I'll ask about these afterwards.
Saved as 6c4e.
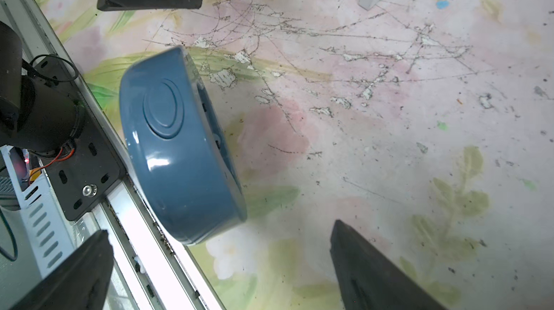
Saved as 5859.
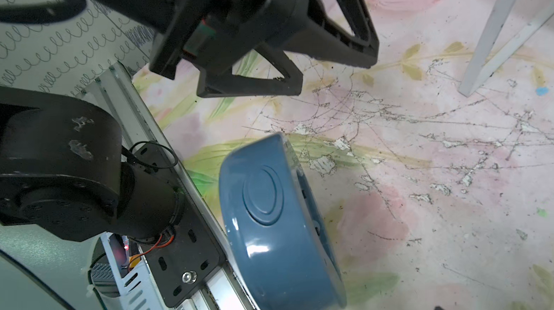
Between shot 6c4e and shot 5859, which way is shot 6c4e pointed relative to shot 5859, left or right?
right
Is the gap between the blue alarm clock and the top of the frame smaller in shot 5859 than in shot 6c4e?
no
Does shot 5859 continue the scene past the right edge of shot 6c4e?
no
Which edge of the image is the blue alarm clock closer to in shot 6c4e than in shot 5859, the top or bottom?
top
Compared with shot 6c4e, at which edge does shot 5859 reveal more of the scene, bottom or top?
top
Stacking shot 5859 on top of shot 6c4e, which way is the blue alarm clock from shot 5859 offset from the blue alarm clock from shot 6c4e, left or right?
right
